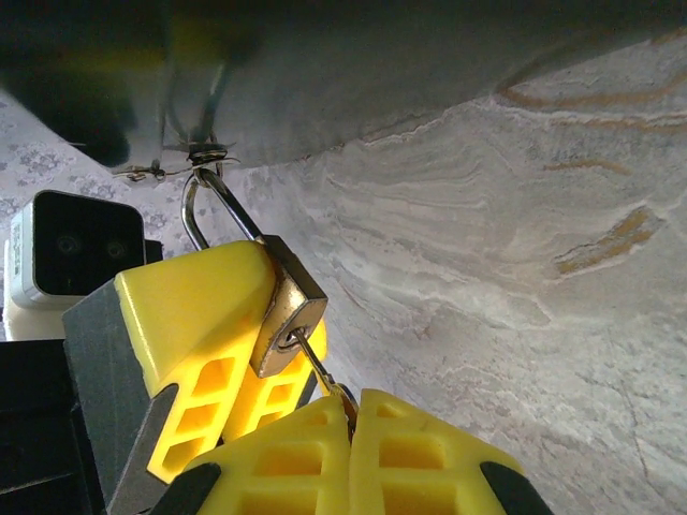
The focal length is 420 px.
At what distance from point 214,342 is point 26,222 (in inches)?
4.21

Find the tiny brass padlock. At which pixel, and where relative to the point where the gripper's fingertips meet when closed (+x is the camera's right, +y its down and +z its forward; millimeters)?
[289,311], offset (-15, -22, 9)

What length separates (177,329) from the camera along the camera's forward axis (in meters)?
0.10

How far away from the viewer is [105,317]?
0.11 meters

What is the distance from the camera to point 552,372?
0.333ft

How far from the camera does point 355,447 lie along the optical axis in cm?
6.8

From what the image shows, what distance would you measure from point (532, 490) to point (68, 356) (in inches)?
5.22

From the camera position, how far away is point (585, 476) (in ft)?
0.33

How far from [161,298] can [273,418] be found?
5.4 cm

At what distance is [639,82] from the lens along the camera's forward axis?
6.9 centimetres

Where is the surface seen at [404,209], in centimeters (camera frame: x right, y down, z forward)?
(2.1, -1.7, 14.6)

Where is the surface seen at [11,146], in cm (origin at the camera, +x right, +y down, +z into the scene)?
(-49.3, -16.5, 61.3)

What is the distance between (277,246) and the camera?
4.34 inches

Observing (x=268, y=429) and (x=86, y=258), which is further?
(x=86, y=258)

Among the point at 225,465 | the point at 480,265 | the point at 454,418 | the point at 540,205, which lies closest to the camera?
the point at 225,465

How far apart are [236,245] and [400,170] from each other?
0.06m

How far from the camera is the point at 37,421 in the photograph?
0.12 m

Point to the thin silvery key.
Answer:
[319,365]
